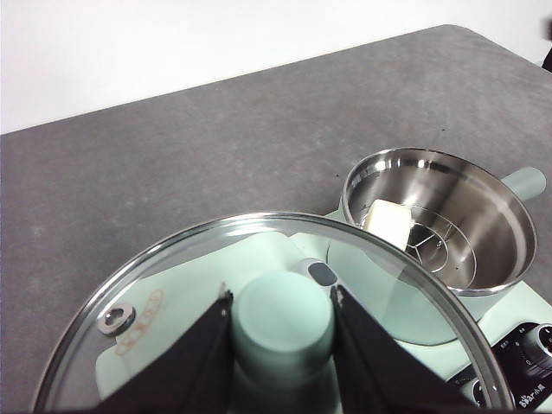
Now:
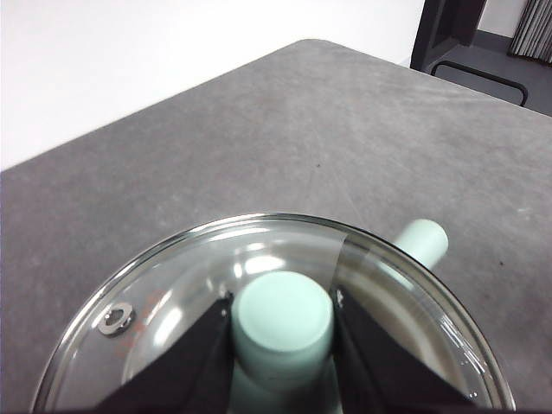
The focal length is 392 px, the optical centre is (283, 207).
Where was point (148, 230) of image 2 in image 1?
[308, 145]
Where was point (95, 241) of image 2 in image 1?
[272, 144]
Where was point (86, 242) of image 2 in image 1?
[266, 143]
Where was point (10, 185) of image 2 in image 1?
[214, 94]
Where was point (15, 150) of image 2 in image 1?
[219, 70]
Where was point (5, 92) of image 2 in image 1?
[228, 25]
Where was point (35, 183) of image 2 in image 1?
[231, 97]
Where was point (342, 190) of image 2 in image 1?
[459, 152]
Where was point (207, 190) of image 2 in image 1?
[352, 128]
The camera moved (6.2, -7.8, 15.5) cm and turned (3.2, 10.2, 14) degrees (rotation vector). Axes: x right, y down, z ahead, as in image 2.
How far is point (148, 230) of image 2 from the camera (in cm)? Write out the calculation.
In image 1: (308, 145)
Lens distortion: small
With the camera's turn undone = (308, 145) rotated by (-3.2, -10.2, -14) degrees = (226, 171)
Parallax in x = 226 - 148 = 78 px
Pixels from centre = 226 - 283 = -57 px
Depth = (focal length · move right - pixels from centre · move ahead) / parallax = (392 · 6.2 - (-57) · 15.5) / 78 = (2430.4 - (-883.5)) / 78 = 3313.9 / 78 = 42.5 cm
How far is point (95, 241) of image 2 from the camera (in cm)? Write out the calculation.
In image 1: (272, 144)
Lens distortion: small
With the camera's turn undone = (272, 144) rotated by (-3.2, -10.2, -14) degrees = (189, 178)
Parallax in x = 189 - 95 = 94 px
Pixels from centre = 189 - 283 = -94 px
Depth = (focal length · move right - pixels from centre · move ahead) / parallax = (392 · 6.2 - (-94) · 15.5) / 94 = (2430.4 - (-1457)) / 94 = 3887.4 / 94 = 41.4 cm
